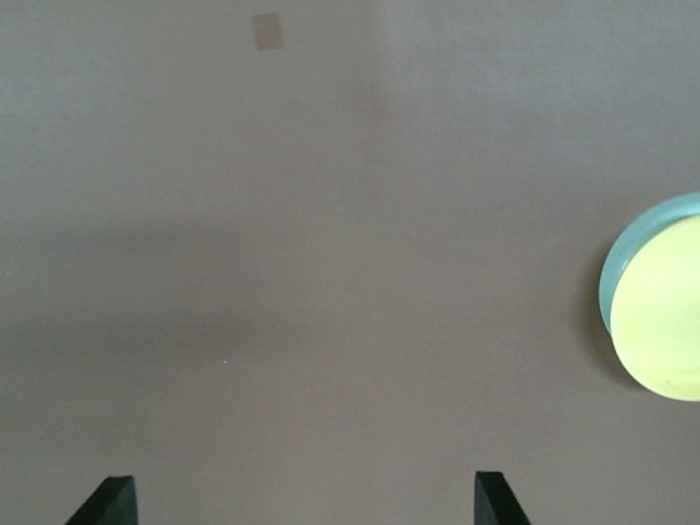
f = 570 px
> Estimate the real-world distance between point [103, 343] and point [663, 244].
552 mm
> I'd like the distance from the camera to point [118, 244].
548 mm
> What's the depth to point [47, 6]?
499 mm
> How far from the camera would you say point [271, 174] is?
534 mm
